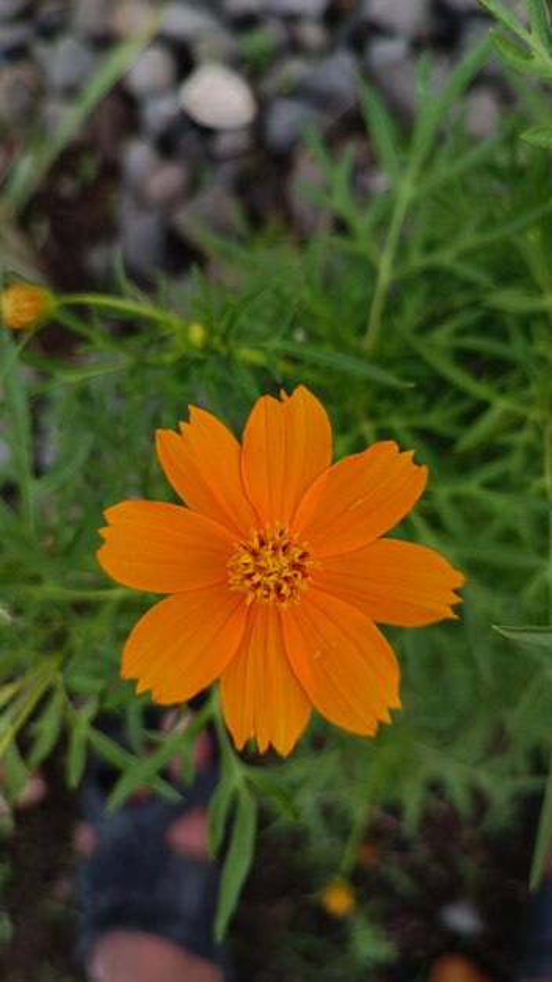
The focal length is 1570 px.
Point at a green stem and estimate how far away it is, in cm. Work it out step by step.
Location: (388, 262)
Opposite edges: (367, 350), (410, 173)
Size in the image = sqrt((410 - 367)**2 + (350 - 173)**2) = 182 px
True size ~ 6.5 cm
Depth = focal length * true size / size in the image = 1570 * 6.5 / 182 = 56.1 cm
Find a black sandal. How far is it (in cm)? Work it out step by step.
Location: (146, 872)
Opposite edges: (93, 758), (228, 981)
Size in the image = sqrt((228 - 93)**2 + (981 - 758)**2) = 261 px
True size ~ 12.6 cm
Depth = focal length * true size / size in the image = 1570 * 12.6 / 261 = 75.8 cm
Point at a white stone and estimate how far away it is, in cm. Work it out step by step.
Location: (218, 98)
Opposite edges: (184, 82), (254, 116)
Size in the image = sqrt((254 - 184)**2 + (116 - 82)**2) = 78 px
True size ~ 4.0 cm
Depth = focal length * true size / size in the image = 1570 * 4.0 / 78 = 80.5 cm
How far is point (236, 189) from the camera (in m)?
0.80
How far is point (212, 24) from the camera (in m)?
0.82
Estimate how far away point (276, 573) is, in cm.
45.1
